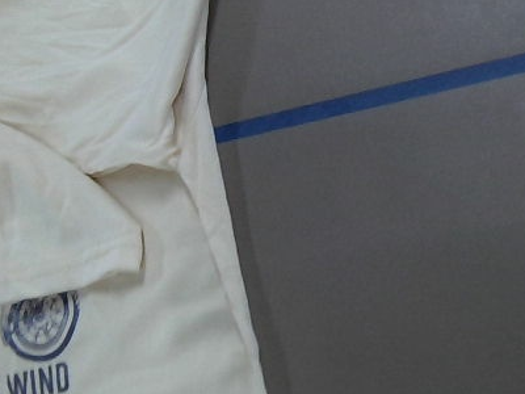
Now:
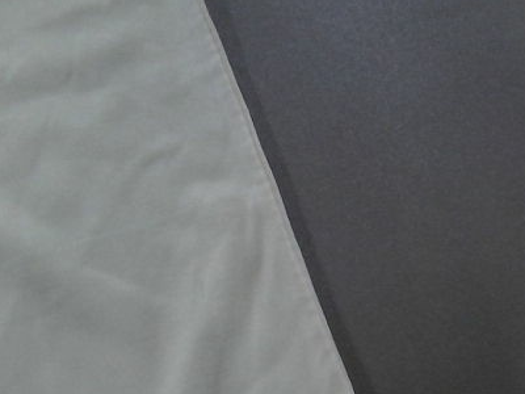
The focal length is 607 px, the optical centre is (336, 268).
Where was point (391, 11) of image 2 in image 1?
out of view
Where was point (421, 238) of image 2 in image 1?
out of view
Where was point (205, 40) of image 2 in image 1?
out of view
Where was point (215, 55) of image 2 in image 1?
out of view
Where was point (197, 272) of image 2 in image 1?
out of view
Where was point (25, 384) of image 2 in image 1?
out of view
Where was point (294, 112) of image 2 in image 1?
out of view
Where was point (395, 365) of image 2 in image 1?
out of view
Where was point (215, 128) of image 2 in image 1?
out of view
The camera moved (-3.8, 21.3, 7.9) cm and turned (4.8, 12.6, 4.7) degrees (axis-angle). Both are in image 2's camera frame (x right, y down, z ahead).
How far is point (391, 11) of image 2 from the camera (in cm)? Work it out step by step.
In image 1: out of view, so can't triangulate
Estimated depth ≈ 19.7 cm
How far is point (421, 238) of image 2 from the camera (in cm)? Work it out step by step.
In image 1: out of view, so can't triangulate
Estimated depth ≈ 17.9 cm
